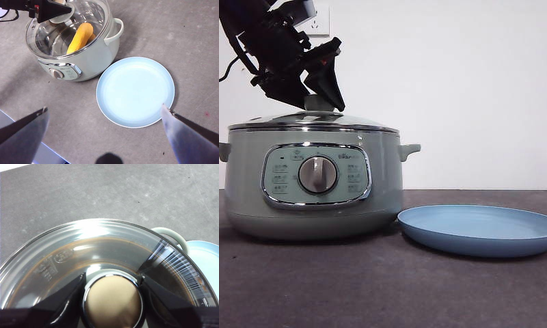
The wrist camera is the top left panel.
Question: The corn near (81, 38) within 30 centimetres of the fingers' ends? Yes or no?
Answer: no

